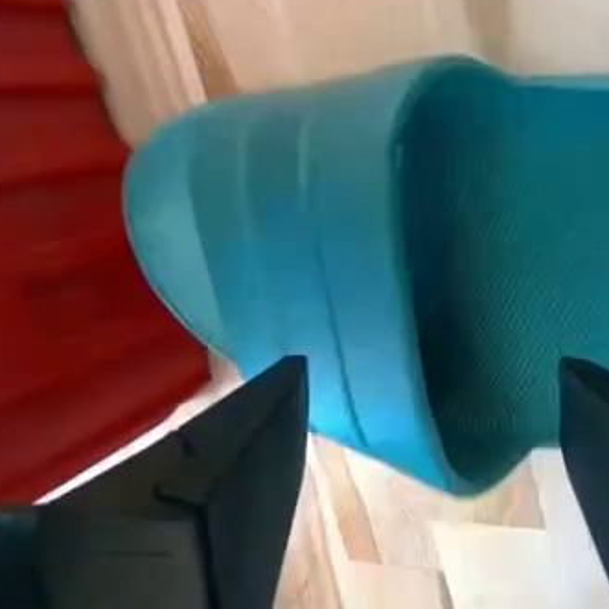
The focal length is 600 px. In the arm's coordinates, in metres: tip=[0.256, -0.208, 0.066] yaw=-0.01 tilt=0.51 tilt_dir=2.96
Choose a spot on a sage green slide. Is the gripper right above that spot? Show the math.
Sage green slide: pixel (532, 223)
Where the gripper would land: (533, 305)
Error right in the image ≈ -0.001 m
Error up in the image ≈ 0.021 m
Image right, in the arm's axes = (cos(yaw), sin(yaw)) = (cos(-0.01), sin(-0.01)) = (1.000, -0.010)
Image up, in the arm's axes = (-sin(yaw), cos(yaw)) = (0.010, 1.000)
Move = error right × image right + error up × image up = -0.001 × (1.000, -0.010) + 0.021 × (0.010, 1.000) = (-0.001, 0.021) m
New position = tip + move = (0.256, -0.208) + (-0.001, 0.021) = (0.255, -0.187) m
Length of the move = √((-0.001)² + 0.021²) = 0.021 m
Lined up (within 0.02 m)? 0.021 ≥ 0.02, so no
